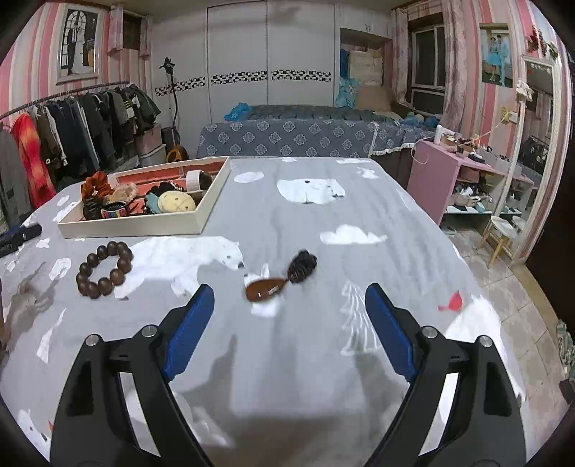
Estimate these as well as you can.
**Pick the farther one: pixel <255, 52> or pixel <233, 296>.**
Pixel <255, 52>, I'd say.

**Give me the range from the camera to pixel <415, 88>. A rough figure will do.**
About 2.41 meters from the camera.

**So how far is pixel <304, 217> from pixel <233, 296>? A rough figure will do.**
I'd say 0.15 meters.

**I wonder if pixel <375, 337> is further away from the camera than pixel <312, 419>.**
Yes.

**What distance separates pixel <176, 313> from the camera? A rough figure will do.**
About 0.08 meters.

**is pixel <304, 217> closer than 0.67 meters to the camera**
Yes.

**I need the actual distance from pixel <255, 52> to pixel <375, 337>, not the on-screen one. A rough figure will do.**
Estimated: 3.64 meters.

